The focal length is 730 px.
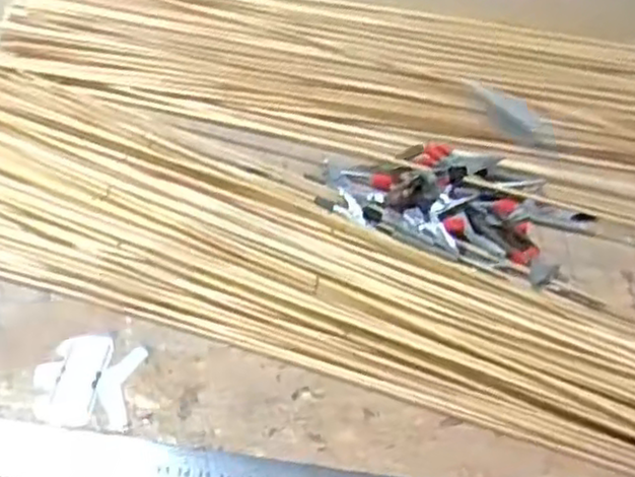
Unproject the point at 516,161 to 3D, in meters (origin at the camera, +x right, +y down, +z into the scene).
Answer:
(0.139, -0.053, 0.515)

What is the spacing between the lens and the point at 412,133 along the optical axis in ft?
1.753

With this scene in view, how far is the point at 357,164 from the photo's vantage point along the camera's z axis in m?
0.510

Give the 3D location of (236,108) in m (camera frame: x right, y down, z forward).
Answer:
(-0.061, -0.097, 0.542)

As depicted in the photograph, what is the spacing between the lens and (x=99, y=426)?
1.169ft

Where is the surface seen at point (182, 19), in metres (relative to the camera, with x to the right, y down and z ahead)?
(-0.105, -0.169, 0.563)

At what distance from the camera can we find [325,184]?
0.491 m

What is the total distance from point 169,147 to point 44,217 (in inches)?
3.79

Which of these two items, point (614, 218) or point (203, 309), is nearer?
point (203, 309)

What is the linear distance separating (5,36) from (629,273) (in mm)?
479

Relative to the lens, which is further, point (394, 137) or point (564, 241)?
point (394, 137)

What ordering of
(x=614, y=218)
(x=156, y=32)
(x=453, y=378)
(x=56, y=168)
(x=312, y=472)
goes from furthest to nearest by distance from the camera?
(x=156, y=32) → (x=614, y=218) → (x=56, y=168) → (x=453, y=378) → (x=312, y=472)

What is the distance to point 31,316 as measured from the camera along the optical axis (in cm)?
39.5

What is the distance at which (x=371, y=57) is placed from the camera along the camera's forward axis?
562 millimetres

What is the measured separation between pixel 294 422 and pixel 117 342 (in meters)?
0.107

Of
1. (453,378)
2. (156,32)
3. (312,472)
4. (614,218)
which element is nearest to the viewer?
(312,472)

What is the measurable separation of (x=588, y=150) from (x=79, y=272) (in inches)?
14.29

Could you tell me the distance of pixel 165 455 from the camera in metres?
0.351

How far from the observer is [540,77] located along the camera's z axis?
566 millimetres

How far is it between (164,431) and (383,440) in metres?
0.111

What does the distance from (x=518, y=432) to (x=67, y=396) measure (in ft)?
0.768

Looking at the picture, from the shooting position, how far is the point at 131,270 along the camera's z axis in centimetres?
41.7

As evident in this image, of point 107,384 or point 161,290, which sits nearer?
point 107,384
